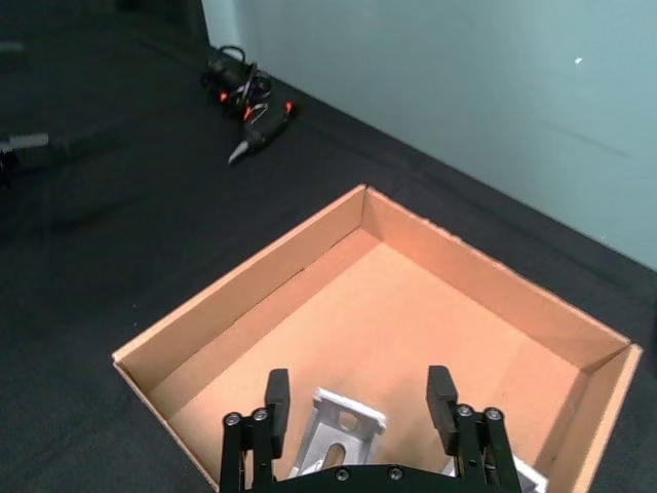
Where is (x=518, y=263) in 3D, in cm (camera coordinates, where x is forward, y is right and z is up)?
(31.5, 15.0, -1.3)

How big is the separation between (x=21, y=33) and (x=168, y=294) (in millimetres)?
547

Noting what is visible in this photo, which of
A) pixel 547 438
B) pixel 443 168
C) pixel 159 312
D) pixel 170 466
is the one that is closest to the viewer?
pixel 170 466

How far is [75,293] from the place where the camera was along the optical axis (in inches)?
10.60

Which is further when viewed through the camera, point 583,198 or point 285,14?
point 285,14

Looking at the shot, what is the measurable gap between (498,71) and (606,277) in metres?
0.387

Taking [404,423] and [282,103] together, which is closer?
[404,423]

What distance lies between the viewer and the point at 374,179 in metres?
0.377

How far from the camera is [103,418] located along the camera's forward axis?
0.708 ft

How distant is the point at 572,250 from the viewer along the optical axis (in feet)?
1.077

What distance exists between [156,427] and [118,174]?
235 mm

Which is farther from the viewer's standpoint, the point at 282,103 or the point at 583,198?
the point at 583,198

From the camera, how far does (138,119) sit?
42.2 cm

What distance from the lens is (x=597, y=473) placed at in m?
0.214

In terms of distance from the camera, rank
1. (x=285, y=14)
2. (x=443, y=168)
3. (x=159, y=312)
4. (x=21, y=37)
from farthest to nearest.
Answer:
(x=285, y=14) > (x=21, y=37) > (x=443, y=168) > (x=159, y=312)

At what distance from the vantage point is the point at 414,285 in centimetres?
29.3

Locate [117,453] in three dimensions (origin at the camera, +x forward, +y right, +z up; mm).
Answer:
(204, -107, -105)

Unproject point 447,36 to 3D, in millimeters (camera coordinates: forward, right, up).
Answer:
(606, 180, 318)

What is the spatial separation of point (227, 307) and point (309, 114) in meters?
0.276

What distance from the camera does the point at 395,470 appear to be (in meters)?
0.101

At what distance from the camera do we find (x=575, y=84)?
52.0 cm

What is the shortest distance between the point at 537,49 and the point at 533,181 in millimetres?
191

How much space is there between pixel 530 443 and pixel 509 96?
1.687 ft
